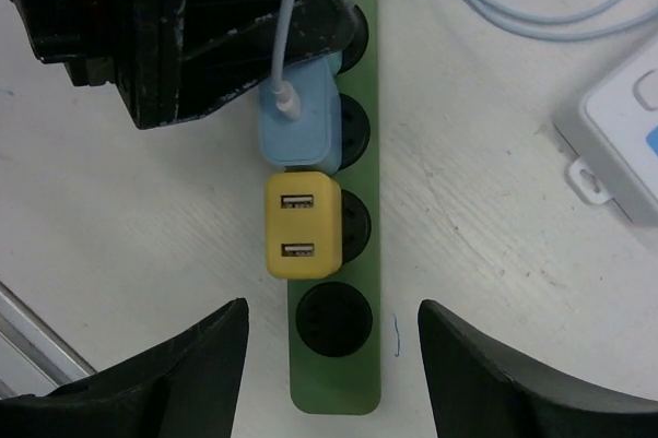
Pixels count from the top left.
Which way should the gripper move sideways to get away from the yellow charger at column 302, row 200, left or right?
Options: left | right
right
Answer up or down. In the frame, which way is the green power strip at column 329, row 386 from the yellow charger at column 302, row 200?
Options: down | up
down
